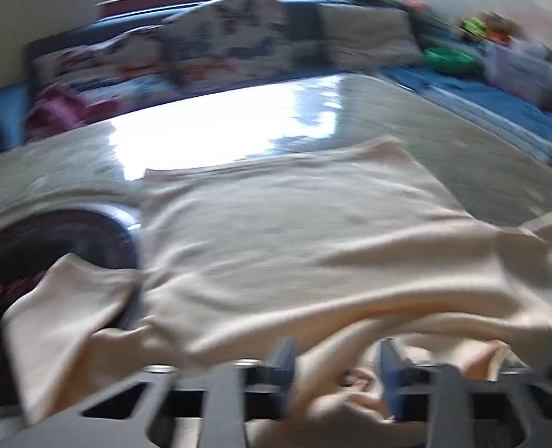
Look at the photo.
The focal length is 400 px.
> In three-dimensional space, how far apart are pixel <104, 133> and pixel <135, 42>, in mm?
Best guess: 1365 mm.
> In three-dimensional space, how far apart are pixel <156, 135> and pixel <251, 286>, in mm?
Best guess: 310 mm.
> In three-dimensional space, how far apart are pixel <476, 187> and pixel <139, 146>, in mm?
Best guess: 397 mm.
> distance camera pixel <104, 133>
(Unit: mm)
Roughly 513 mm from the viewpoint.
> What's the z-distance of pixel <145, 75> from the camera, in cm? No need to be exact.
It's about 164 cm away.
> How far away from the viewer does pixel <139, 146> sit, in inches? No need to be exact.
It's roughly 19 in from the lens.
